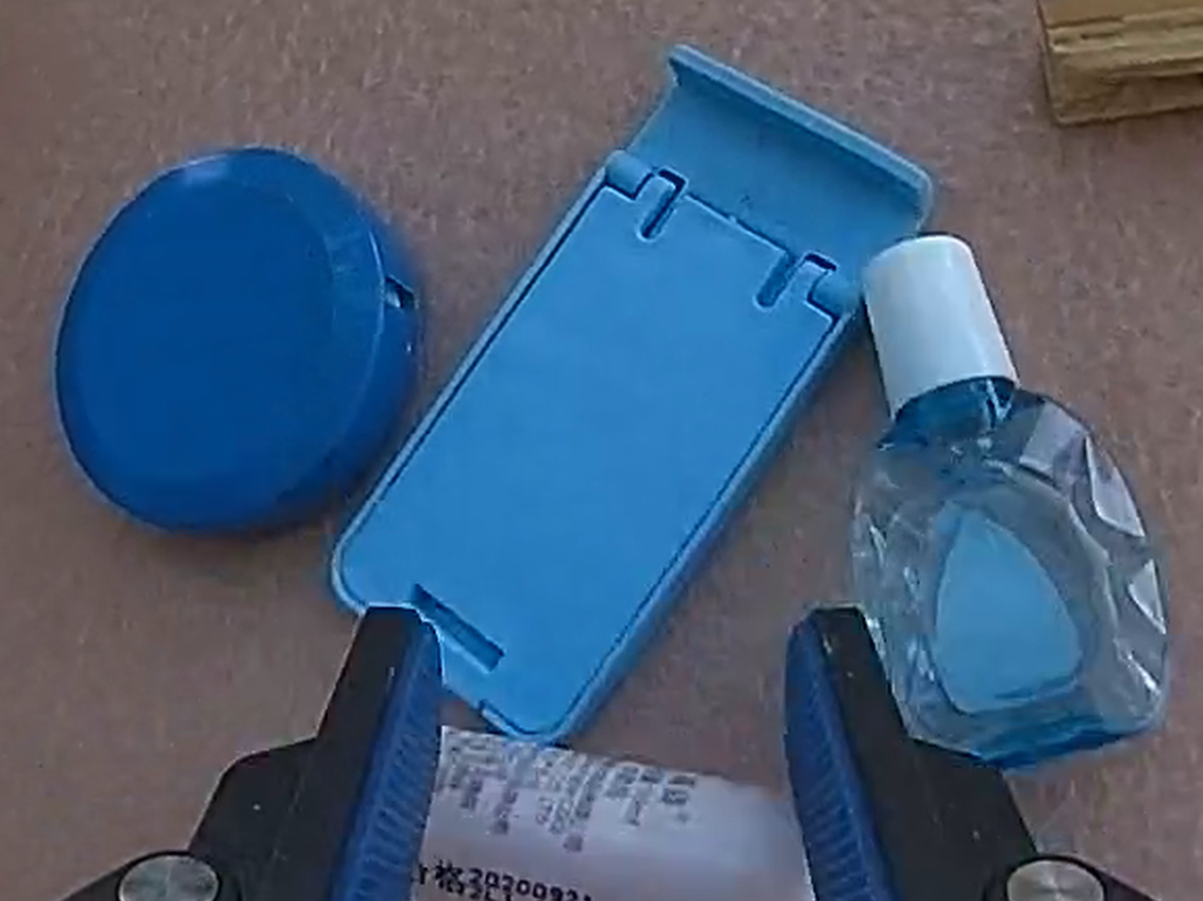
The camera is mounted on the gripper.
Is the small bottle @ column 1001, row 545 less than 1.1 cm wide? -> No.
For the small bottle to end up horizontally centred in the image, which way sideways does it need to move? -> left
